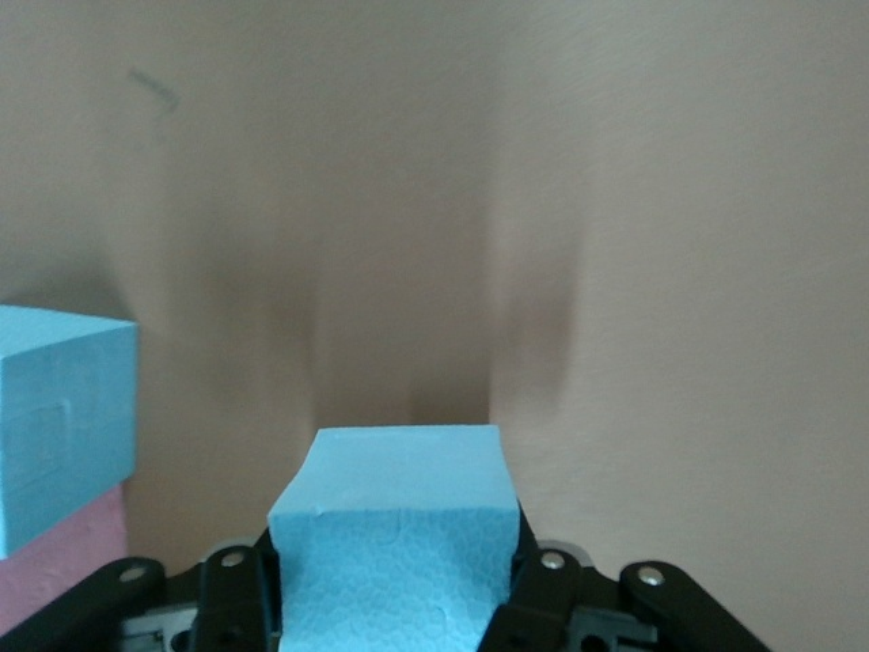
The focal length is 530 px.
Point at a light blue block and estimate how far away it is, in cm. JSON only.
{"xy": [68, 366], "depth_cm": 16.3}
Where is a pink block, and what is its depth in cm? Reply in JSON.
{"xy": [88, 539], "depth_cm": 19.0}
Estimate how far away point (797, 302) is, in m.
0.176
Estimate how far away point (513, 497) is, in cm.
12.1
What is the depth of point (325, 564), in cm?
11.7
